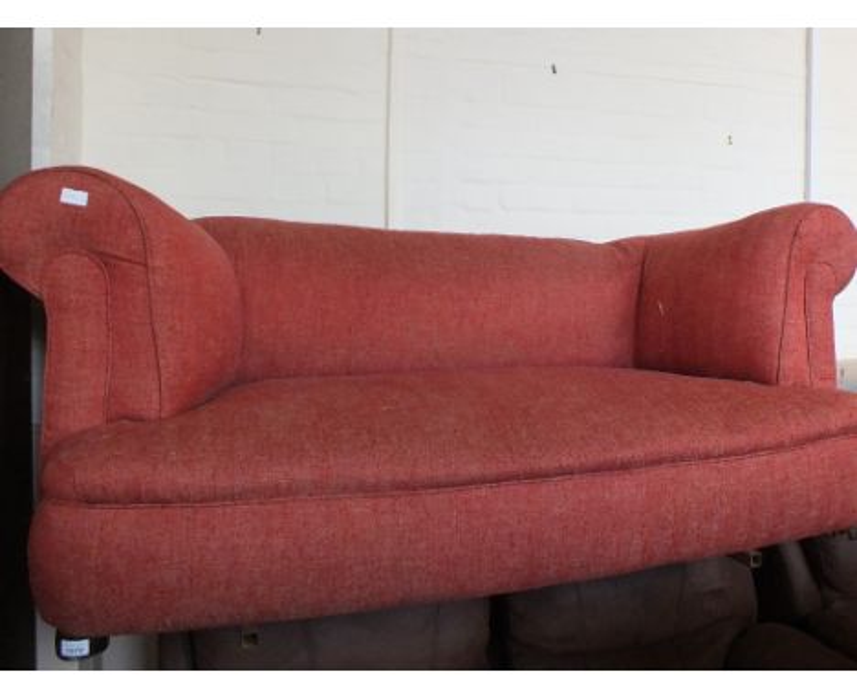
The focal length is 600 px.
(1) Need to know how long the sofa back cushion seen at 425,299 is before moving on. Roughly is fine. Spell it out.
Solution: one hundred eleven centimetres
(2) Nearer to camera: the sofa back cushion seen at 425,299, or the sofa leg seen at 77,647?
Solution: the sofa leg
